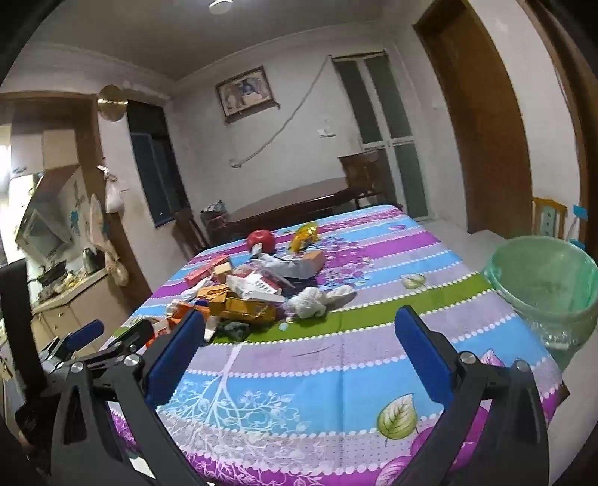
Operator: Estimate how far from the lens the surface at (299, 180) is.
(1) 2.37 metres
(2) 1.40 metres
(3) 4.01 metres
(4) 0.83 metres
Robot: 1
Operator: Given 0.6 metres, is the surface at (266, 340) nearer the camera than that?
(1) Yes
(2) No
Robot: 1
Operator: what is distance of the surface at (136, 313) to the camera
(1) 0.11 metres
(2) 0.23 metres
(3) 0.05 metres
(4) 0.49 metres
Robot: 4
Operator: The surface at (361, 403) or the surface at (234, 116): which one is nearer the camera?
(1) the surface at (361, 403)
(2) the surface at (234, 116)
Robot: 1
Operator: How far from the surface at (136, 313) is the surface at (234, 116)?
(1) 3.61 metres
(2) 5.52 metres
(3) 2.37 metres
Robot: 3
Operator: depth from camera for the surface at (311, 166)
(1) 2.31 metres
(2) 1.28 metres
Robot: 1
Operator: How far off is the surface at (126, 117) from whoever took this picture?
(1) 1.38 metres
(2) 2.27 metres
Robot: 1
